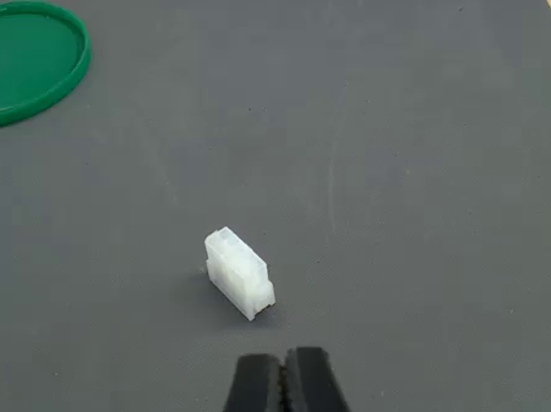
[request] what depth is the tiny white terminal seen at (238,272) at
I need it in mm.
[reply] That's 250 millimeters.
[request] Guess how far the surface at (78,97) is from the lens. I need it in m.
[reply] Roughly 0.34 meters from the viewpoint.
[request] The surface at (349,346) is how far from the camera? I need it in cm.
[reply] About 25 centimeters.
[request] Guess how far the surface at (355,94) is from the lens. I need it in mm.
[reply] Roughly 323 millimeters from the viewpoint.
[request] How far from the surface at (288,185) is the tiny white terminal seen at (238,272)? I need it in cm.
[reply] Estimated: 6 centimeters.
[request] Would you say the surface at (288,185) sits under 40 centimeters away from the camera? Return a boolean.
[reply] true
